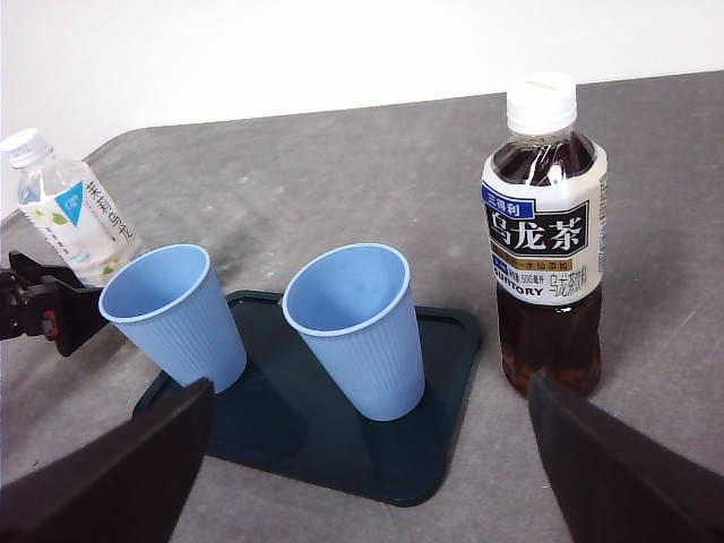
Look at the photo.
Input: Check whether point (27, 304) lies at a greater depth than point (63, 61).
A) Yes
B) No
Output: B
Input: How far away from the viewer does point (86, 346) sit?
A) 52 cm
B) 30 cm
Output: A
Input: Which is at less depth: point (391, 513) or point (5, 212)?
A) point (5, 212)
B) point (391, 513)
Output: B
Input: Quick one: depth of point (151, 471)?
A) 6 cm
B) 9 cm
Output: B
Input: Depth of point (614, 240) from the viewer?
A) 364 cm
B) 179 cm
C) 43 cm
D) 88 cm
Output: C
